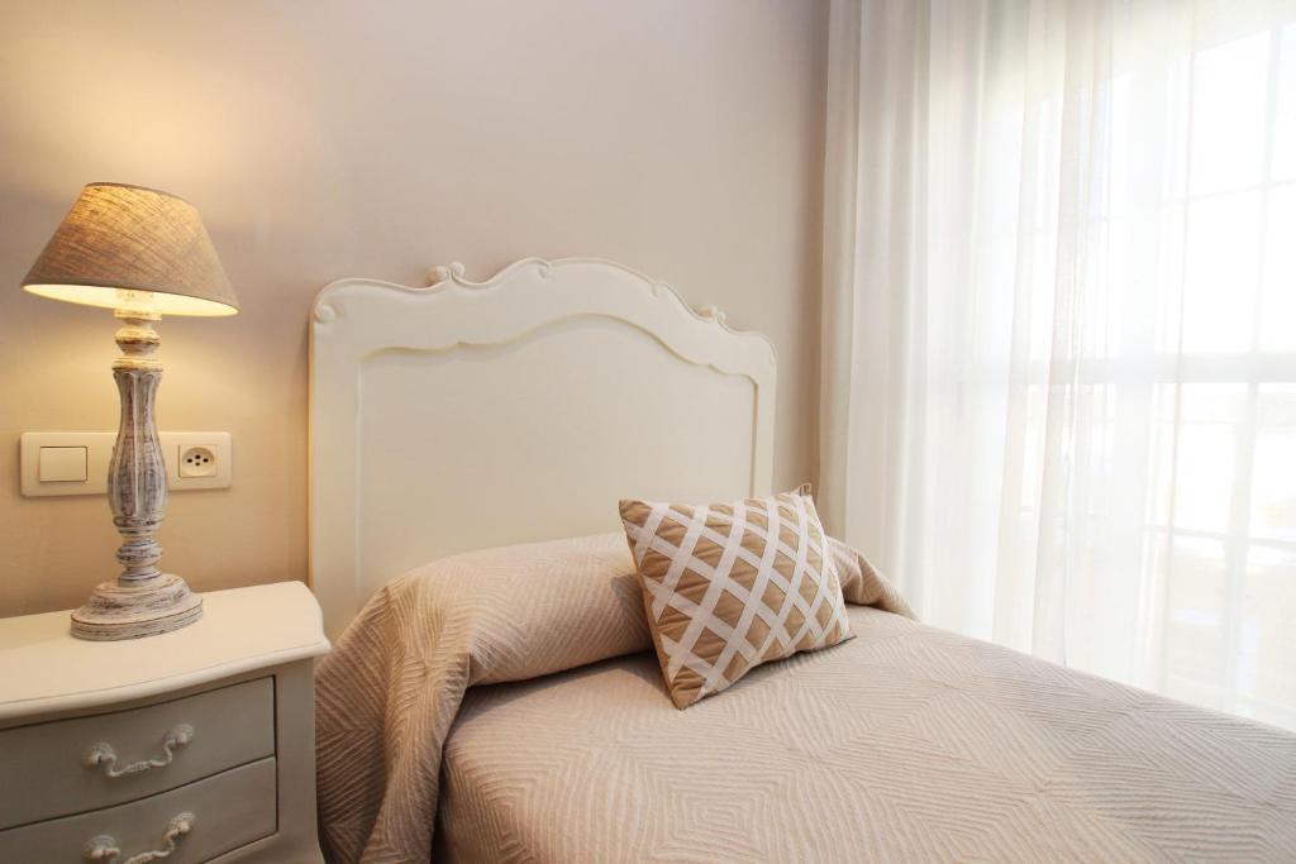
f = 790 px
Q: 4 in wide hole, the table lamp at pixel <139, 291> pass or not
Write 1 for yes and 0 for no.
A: 0
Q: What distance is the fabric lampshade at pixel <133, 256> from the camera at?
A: Roughly 82.8 cm.
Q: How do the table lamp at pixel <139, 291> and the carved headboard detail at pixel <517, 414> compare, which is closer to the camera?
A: The table lamp is nearer the lens.
